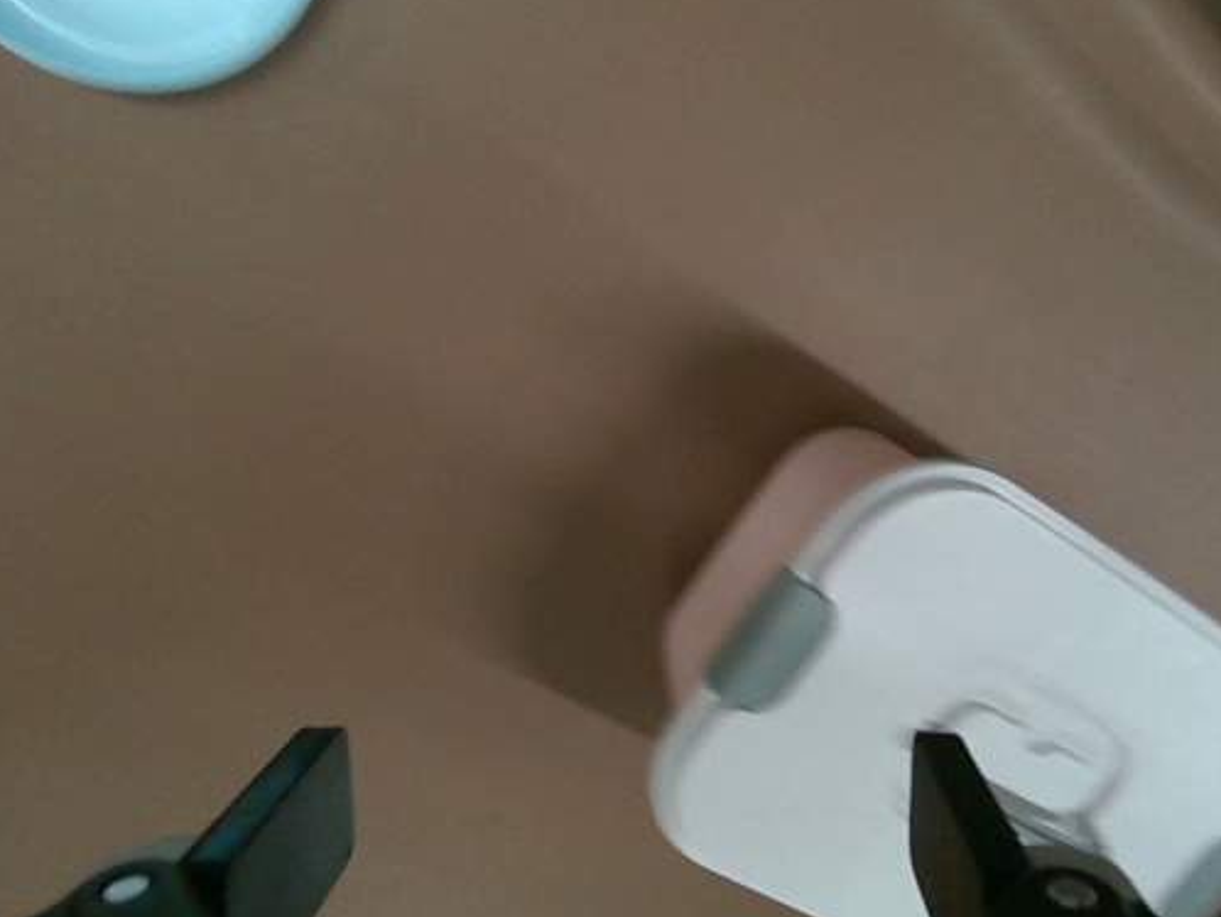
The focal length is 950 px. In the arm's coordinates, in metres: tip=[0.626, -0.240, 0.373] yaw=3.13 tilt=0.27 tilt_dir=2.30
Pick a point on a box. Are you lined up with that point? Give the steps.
Box: at (989, 709)
Spot straight below the gripper: (542, 349)
Offset right in the picture ≈ 0.199 m
Offset up in the picture ≈ -0.159 m
Picture right, in the arm's axes = (cos(yaw), sin(yaw)) = (cos(3.13), sin(3.13)) = (-1.000, 0.012)
Picture up, in the arm's axes = (-sin(yaw), cos(yaw)) = (-0.012, -1.000)
Move = offset right * picture right + offset up * picture up = 0.199 * (-1.000, 0.012) + (-0.159) * (-0.012, -1.000) = (-0.197, 0.161) m
Goal = tip + move = (0.626, -0.240) + (-0.197, 0.161) = (0.429, -0.079) m
Distance to move = sqrt((-0.197)^2 + 0.161^2) = 0.254 m
Lined up (within 0.02 m)? 0.254 >= 0.02, so no
